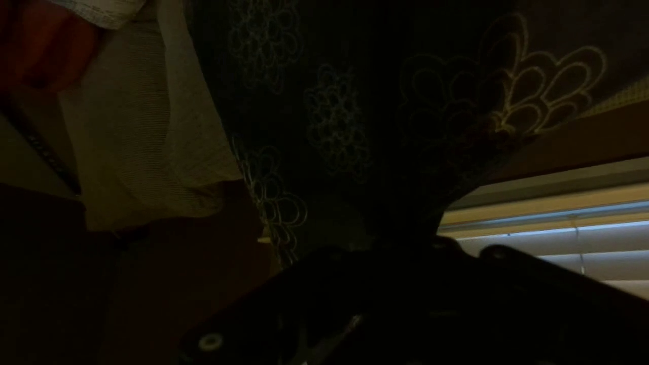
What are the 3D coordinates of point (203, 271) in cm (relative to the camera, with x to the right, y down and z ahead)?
(-39.4, 27.6, 118.4)

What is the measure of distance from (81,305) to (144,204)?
906 mm

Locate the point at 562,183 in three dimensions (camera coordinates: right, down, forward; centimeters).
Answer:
(40.4, -0.3, 63.8)

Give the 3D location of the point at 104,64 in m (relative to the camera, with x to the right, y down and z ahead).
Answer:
(-0.484, -0.263, 0.810)

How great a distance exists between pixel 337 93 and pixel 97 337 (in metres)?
1.735

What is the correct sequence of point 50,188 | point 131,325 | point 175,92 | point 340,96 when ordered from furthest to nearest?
point 131,325
point 50,188
point 175,92
point 340,96

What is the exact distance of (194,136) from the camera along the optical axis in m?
0.678

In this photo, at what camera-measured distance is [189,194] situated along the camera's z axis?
2.558 ft

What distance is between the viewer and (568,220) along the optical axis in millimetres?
651

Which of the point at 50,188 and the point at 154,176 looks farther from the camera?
the point at 50,188

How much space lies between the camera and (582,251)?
2.126 feet

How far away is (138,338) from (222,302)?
0.486 metres

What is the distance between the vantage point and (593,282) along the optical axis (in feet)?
0.345

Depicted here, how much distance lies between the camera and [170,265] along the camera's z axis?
50.82 inches

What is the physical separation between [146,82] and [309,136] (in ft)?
2.367

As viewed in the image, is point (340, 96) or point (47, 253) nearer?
point (340, 96)

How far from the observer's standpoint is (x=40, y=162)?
3.463 ft

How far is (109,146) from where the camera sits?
2.756ft

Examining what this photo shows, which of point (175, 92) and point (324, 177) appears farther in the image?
point (175, 92)

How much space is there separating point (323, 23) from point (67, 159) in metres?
1.173

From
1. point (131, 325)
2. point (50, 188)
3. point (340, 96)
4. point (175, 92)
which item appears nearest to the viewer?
point (340, 96)

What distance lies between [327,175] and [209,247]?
1.111m

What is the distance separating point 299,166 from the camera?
15.6 centimetres
